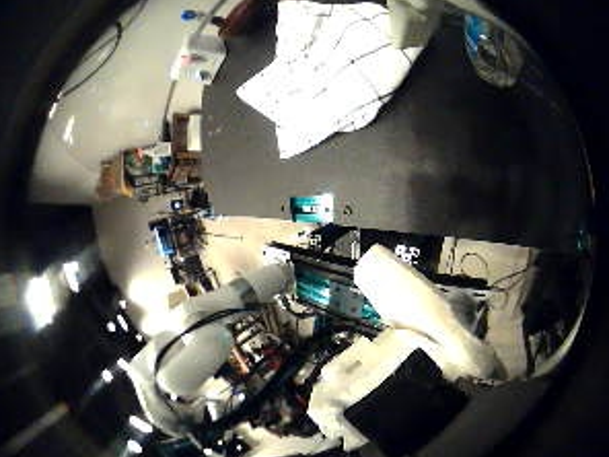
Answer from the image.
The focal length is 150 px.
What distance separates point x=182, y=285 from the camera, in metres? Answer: 4.106 metres
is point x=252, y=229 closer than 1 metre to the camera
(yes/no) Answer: no
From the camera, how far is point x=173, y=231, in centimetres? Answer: 333.8 centimetres
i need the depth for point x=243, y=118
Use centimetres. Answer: 33.0 centimetres
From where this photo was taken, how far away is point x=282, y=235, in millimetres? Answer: 1586 millimetres
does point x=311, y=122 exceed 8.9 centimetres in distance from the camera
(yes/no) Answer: yes
